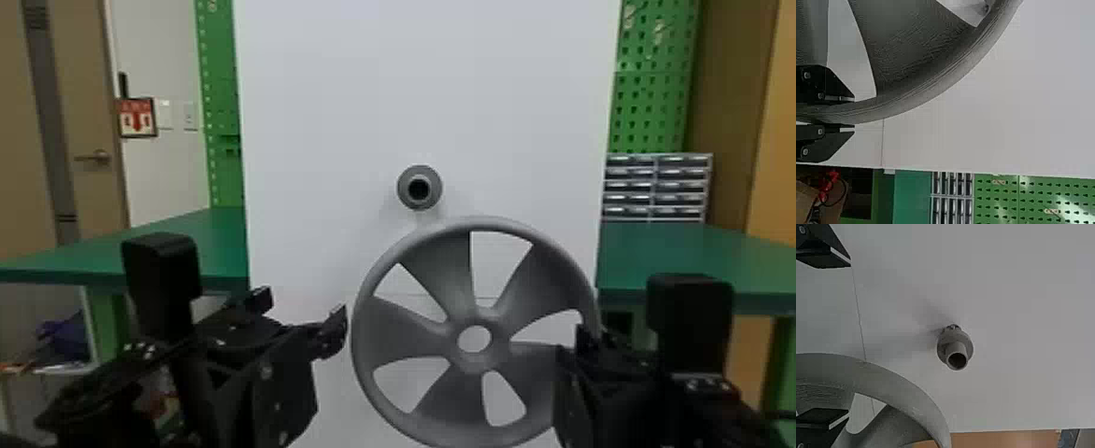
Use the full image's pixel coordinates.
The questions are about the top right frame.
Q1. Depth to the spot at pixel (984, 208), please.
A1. Around 115.8 centimeters.

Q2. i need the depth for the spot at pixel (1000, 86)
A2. Around 36.1 centimeters.

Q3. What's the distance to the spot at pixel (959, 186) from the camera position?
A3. Around 102.0 centimeters.

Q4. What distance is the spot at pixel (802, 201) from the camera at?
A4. Around 65.5 centimeters.

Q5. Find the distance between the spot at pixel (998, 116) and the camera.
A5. Around 35.6 centimeters.

